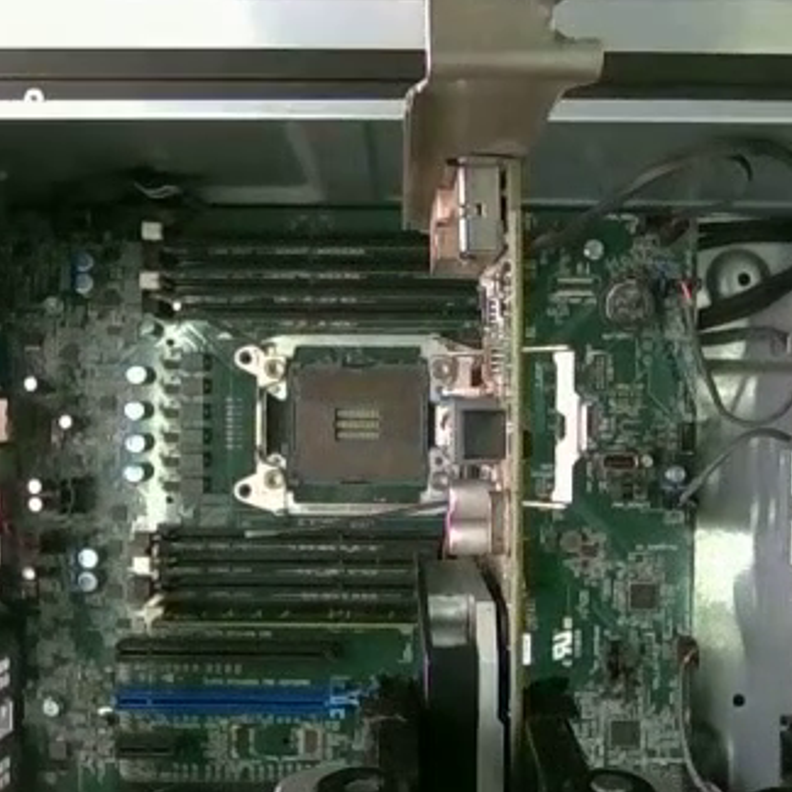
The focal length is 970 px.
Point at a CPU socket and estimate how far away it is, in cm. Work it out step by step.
Position in the image: (355, 438)
Edges: (355, 336), (355, 514)
Span in pixels = 514 − 336 = 178 px
Physical span ≈ 7.5 cm
Depth = focal length × physical span / span in pixels = 970 × 7.5 / 178 = 40.9 cm
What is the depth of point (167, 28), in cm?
42.8
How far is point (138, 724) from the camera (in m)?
0.408
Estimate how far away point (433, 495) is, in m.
0.405
